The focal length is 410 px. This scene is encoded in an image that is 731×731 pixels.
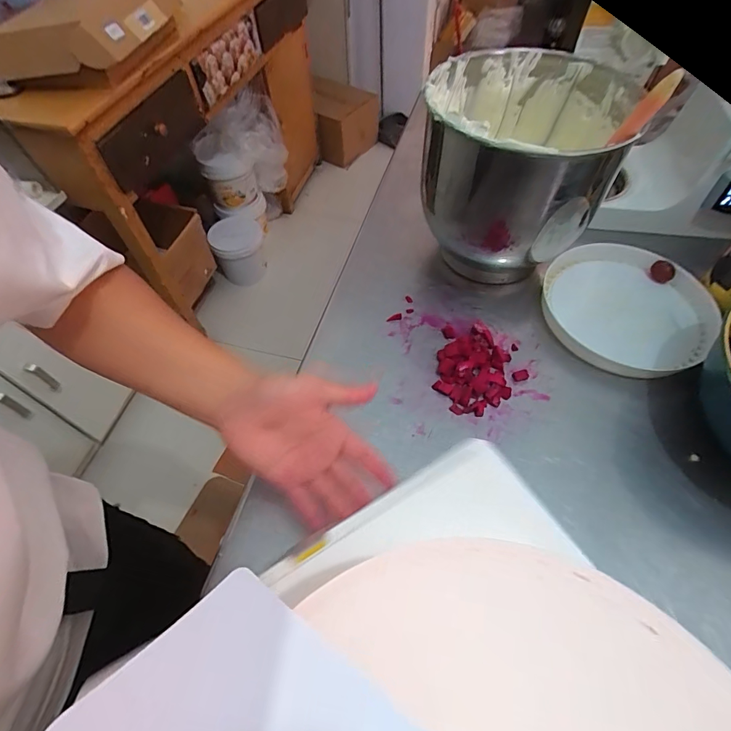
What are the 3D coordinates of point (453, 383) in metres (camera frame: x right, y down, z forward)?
(0.102, 0.020, 0.474)

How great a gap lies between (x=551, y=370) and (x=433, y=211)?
24.6cm

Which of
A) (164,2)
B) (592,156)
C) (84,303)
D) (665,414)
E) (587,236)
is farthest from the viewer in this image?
(164,2)

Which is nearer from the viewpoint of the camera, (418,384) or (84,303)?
(84,303)

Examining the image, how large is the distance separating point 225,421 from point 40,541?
151 mm

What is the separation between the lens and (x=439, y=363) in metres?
0.488

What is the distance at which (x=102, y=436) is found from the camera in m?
1.254

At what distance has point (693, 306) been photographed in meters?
0.524

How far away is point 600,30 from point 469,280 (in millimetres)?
447

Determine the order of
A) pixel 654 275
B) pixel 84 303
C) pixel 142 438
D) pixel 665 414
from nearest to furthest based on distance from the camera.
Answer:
pixel 84 303
pixel 665 414
pixel 654 275
pixel 142 438

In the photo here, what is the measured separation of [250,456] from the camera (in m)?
0.328

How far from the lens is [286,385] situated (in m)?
0.321

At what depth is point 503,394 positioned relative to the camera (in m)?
0.473

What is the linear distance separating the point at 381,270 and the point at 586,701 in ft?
1.810

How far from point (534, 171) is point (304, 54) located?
1296 millimetres

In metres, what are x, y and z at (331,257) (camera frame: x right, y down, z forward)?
(-0.145, -0.465, 1.784)

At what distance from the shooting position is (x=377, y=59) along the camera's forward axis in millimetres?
1307

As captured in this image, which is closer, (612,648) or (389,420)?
(612,648)

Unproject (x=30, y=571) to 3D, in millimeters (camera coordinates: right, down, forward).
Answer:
(-224, 138, 276)

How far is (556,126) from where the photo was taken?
1.828 ft

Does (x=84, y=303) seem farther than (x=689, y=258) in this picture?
No

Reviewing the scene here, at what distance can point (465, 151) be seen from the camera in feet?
1.373

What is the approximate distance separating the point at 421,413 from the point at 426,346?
0.303 feet
